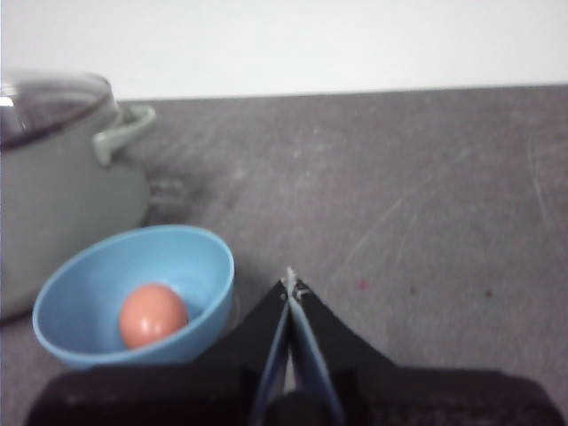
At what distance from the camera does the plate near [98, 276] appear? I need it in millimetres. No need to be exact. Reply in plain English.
By my estimate, the plate near [98, 276] is 288mm from the camera.
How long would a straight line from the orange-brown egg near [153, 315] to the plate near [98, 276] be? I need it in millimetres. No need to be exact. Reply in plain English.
Straight-line distance, the orange-brown egg near [153, 315] to the plate near [98, 276]: 64mm.
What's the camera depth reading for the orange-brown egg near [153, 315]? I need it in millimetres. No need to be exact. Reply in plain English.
The camera sees the orange-brown egg near [153, 315] at a depth of 254mm.
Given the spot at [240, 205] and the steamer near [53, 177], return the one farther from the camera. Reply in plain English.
Of the spot at [240, 205] and the steamer near [53, 177], the more distant from the viewpoint is the spot at [240, 205].
